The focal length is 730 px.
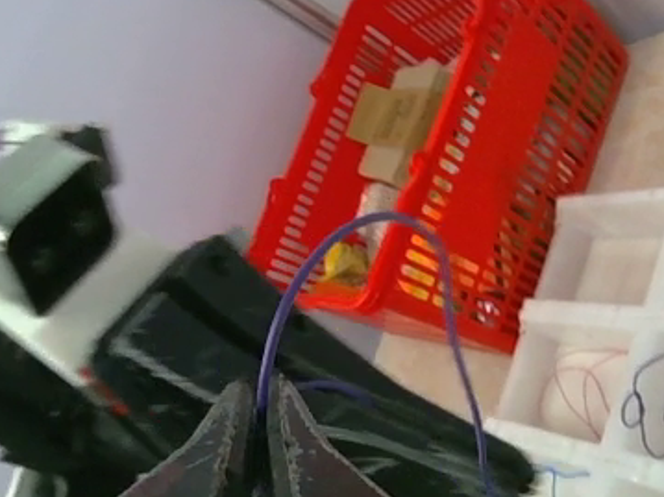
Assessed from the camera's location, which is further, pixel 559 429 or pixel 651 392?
pixel 559 429

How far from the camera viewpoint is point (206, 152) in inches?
38.65

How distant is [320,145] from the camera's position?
973mm

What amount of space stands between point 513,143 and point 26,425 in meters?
0.600

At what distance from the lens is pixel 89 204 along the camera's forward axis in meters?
0.222

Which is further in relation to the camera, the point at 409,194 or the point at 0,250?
the point at 409,194

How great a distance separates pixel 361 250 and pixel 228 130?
247 mm

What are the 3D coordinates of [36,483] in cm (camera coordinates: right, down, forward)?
(-13.4, 10.6, 31.3)

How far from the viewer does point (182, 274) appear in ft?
0.730

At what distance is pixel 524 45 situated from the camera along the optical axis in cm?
76.0

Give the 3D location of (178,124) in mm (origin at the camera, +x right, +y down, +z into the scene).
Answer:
(-205, -164, 964)

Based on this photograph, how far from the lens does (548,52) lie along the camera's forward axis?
78.4cm

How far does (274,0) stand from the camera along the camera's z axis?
3.393 feet

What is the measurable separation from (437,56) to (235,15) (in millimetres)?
285

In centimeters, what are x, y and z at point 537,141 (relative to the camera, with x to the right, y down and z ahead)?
(21.5, -11.2, 78.8)

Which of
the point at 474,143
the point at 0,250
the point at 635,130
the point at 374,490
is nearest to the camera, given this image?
the point at 374,490

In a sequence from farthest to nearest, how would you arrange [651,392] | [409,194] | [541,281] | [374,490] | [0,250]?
1. [541,281]
2. [409,194]
3. [651,392]
4. [0,250]
5. [374,490]

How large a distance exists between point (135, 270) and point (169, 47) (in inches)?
31.10

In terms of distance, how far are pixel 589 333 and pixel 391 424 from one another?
20.39 inches

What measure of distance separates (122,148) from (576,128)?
54.5cm

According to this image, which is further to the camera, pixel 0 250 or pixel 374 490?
pixel 0 250

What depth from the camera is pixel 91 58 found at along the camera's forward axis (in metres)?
0.911

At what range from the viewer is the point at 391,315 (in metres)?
0.724
